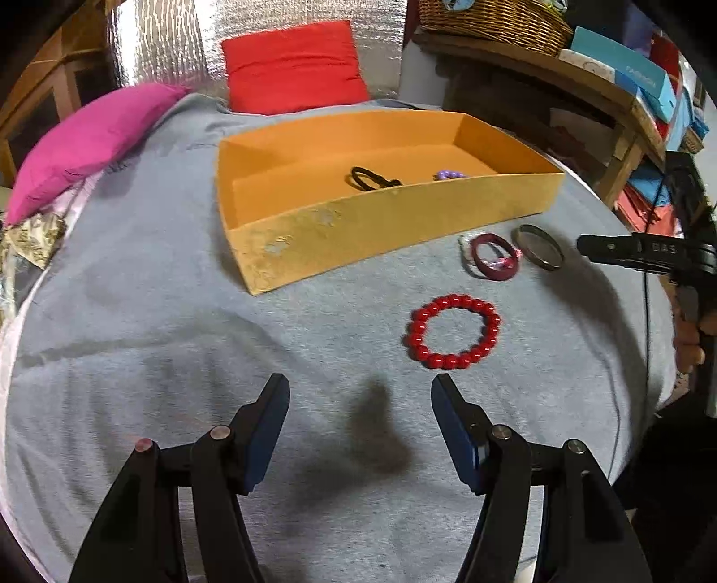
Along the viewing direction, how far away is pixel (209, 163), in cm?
34.0
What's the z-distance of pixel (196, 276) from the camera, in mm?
206
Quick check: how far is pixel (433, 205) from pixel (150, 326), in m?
0.246
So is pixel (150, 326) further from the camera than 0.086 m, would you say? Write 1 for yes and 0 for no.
1
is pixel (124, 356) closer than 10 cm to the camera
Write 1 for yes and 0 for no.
0
